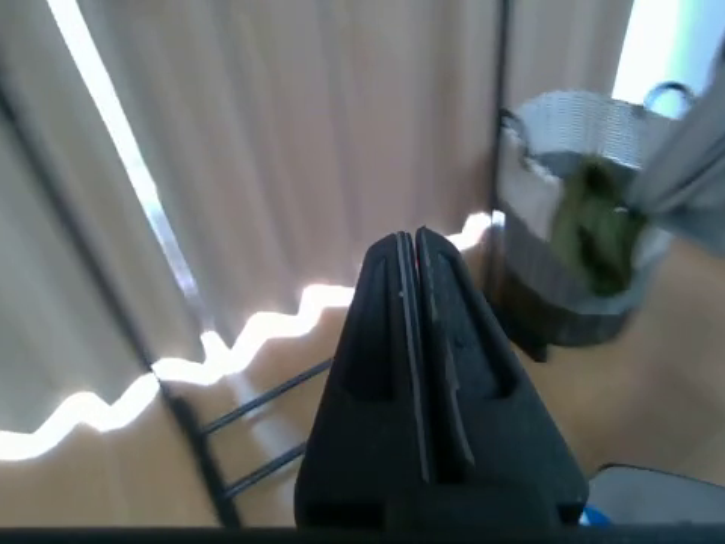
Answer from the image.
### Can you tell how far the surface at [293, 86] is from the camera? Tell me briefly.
In this image, the depth of the surface at [293, 86] is roughly 100.1 cm.

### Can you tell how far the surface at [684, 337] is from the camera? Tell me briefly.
In this image, the depth of the surface at [684, 337] is roughly 112.7 cm.

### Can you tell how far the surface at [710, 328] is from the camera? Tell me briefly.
In this image, the depth of the surface at [710, 328] is roughly 114.3 cm.

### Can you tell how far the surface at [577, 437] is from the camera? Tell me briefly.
In this image, the depth of the surface at [577, 437] is roughly 97.0 cm.

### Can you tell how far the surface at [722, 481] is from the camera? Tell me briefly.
In this image, the depth of the surface at [722, 481] is roughly 87.8 cm.

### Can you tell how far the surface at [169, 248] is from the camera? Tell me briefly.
In this image, the depth of the surface at [169, 248] is roughly 106.3 cm.

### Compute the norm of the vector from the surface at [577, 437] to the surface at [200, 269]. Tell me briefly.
A string stretched from the surface at [577, 437] to the surface at [200, 269] would measure 89.1 cm.

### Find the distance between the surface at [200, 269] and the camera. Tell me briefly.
The camera sees the surface at [200, 269] at a depth of 112.6 cm.

